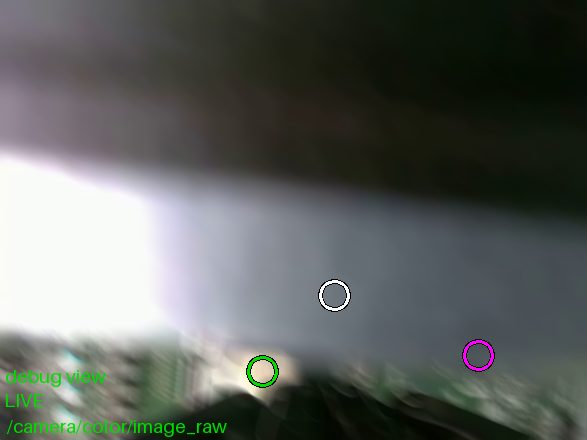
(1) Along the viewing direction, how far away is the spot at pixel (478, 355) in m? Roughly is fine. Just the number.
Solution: 0.18
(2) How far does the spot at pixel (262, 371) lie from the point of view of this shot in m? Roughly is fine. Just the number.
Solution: 0.17
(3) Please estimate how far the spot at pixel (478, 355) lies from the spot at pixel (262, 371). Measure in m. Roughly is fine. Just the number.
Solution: 0.10
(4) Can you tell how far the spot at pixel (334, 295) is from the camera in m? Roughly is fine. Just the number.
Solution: 0.18
